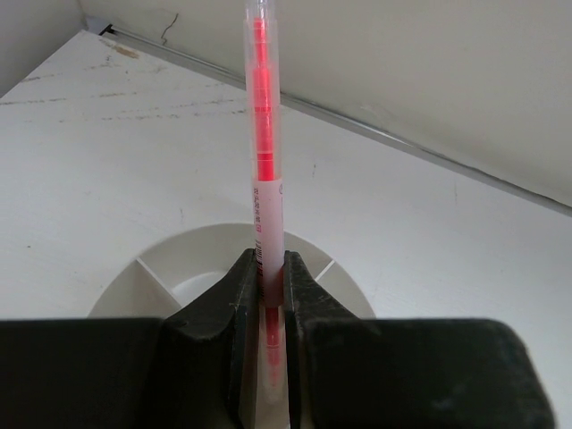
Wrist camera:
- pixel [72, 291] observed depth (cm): 25.2
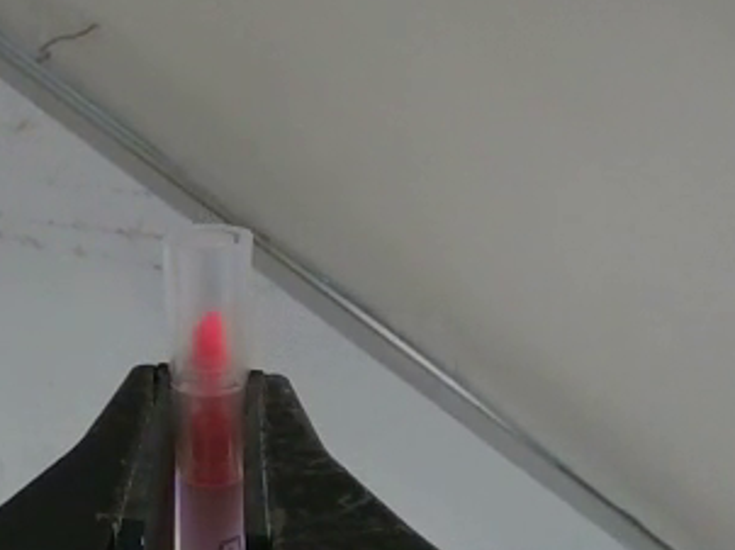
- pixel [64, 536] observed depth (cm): 8.0
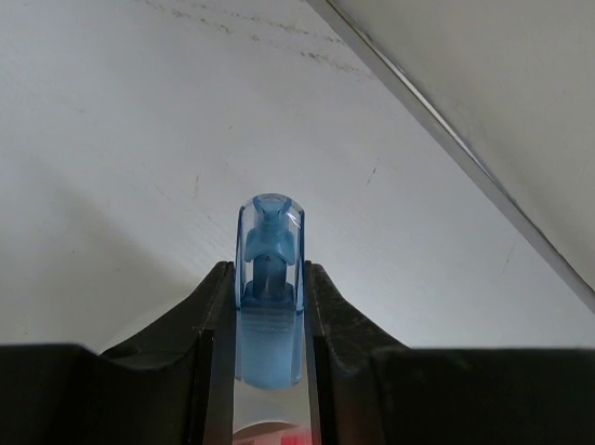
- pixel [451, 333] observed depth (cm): 33.1
